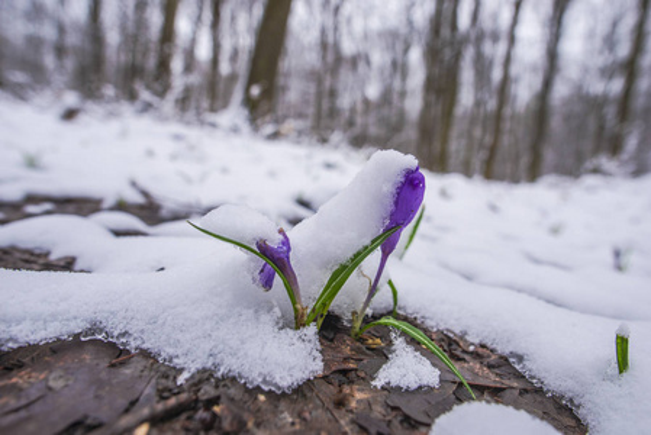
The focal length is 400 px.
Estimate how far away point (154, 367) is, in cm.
13.6
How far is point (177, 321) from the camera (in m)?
0.150
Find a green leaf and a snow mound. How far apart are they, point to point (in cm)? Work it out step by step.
Green leaf: pixel (422, 341), depth ≈ 14.8 cm
Snow mound: pixel (406, 369), depth ≈ 15.6 cm
Gap in the image plane ≈ 1.4 cm
Depth gap = 15.6 - 14.8 = 0.8 cm
Distance = √(gap in the image plane² + depth gap²) = √(1.4² + 0.8²) = 1.6 cm
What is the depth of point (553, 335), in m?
0.182
